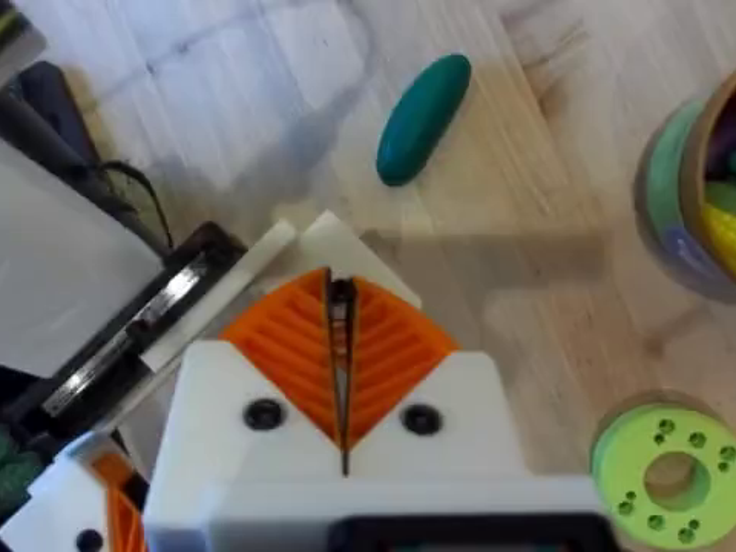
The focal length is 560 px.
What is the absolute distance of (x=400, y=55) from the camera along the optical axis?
1.208ft

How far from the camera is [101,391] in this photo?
7.94 inches

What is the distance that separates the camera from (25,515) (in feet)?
0.659

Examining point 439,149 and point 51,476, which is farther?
point 439,149

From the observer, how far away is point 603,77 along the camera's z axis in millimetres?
361

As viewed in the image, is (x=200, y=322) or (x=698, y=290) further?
(x=698, y=290)

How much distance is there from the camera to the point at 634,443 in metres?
0.358

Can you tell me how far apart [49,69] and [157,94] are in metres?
0.077

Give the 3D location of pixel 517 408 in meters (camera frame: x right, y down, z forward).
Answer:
(0.099, 0.088, 0.380)

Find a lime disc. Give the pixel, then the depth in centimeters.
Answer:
(669, 463), 37.3 centimeters

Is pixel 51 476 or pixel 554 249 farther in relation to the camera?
pixel 554 249

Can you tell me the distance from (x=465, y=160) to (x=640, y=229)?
118mm

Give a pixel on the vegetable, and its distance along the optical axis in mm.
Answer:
(422,118), 342 mm

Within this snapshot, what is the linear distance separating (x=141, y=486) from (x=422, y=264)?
0.221 meters

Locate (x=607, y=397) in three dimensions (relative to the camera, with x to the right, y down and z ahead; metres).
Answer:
(0.155, 0.079, 0.375)

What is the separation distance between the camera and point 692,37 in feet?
1.168

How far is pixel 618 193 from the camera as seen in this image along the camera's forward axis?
365 mm

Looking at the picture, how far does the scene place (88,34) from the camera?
382 millimetres

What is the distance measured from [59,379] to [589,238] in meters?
0.313
